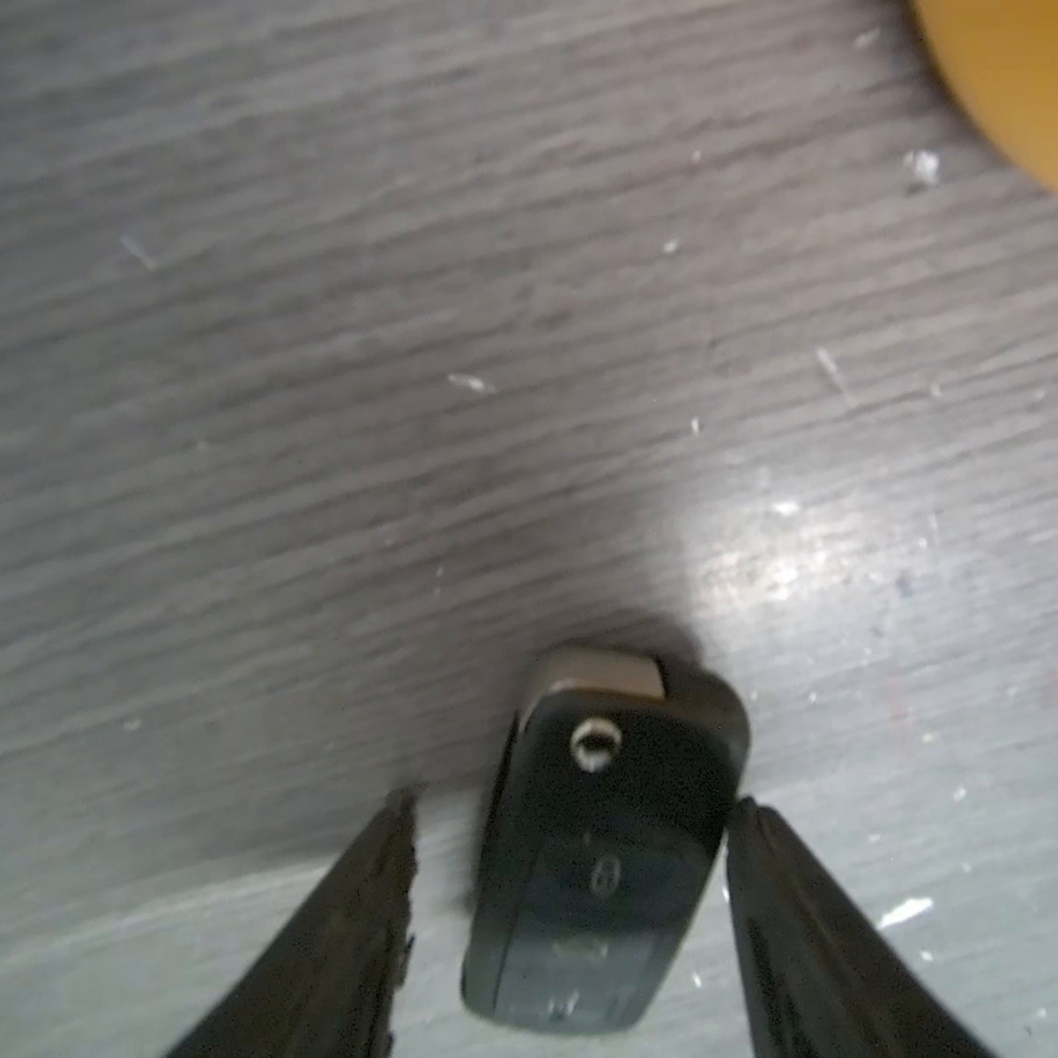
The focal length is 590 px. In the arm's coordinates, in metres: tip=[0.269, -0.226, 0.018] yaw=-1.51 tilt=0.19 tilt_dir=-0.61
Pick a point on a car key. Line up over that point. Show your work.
Car key: at (606, 853)
Where the gripper would land: (563, 846)
Gap right in the image ≈ 0.005 m
Gap up in the image ≈ 0.012 m
Image right, in the arm's axes = (cos(yaw), sin(yaw)) = (cos(-1.51), sin(-1.51)) = (0.061, -0.998)
Image up, in the arm's axes = (-sin(yaw), cos(yaw)) = (0.998, 0.061)
Move = gap right * image right + gap up * image up = 0.005 * (0.061, -0.998) + 0.012 * (0.998, 0.061) = (0.012, -0.004) m
Goal = tip + move = (0.269, -0.226) + (0.012, -0.004) = (0.281, -0.230) m
Length of the move = sqrt(0.012^2 + (-0.004)^2) = 0.013 m
Lined up to begin with (within 0.02 m)? 0.013 < 0.02, so yes
